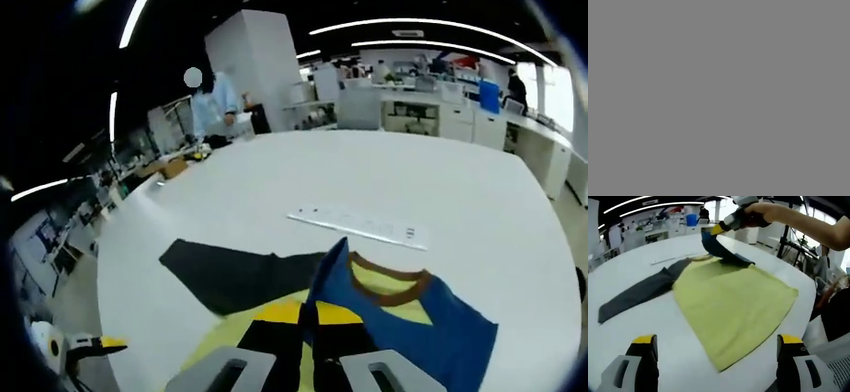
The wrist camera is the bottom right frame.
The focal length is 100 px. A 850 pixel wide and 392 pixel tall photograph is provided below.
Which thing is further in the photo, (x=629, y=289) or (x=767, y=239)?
(x=767, y=239)

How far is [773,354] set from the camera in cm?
15.8

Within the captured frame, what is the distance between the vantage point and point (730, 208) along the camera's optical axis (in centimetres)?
403.1

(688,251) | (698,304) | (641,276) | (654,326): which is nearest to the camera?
(654,326)

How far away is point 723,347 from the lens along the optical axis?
170mm

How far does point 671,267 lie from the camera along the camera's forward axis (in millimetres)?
367

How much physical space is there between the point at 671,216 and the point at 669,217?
12.5 cm

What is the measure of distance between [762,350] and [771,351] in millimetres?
20

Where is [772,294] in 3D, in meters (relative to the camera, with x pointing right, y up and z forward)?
(0.168, -0.002, 0.293)

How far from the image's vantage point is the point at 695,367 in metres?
0.14

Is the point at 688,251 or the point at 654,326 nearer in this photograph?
the point at 654,326

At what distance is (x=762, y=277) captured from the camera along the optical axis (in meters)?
0.36

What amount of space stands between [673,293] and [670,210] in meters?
6.58

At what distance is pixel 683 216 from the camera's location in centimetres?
441.9

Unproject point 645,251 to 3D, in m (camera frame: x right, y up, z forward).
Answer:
(-0.532, 0.311, 0.566)

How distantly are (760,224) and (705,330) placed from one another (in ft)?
0.99

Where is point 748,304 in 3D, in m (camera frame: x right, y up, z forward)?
(0.075, -0.027, 0.255)

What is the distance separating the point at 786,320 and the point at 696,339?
0.716 ft

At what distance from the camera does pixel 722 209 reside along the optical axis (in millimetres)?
4345

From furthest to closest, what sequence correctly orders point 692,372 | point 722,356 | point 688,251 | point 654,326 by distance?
point 688,251 → point 654,326 → point 722,356 → point 692,372

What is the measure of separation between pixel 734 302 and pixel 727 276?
0.12 meters

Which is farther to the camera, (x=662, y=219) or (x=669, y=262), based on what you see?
(x=662, y=219)

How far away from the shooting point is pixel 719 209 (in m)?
4.45
